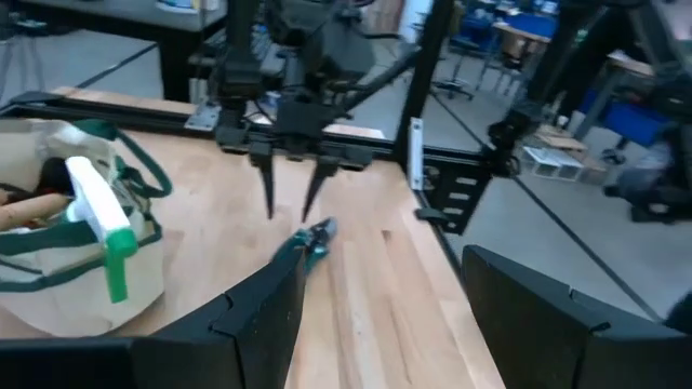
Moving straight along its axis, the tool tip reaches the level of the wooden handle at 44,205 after seventeen centimetres.
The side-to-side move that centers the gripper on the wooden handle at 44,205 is twenty-six centimetres to the left.
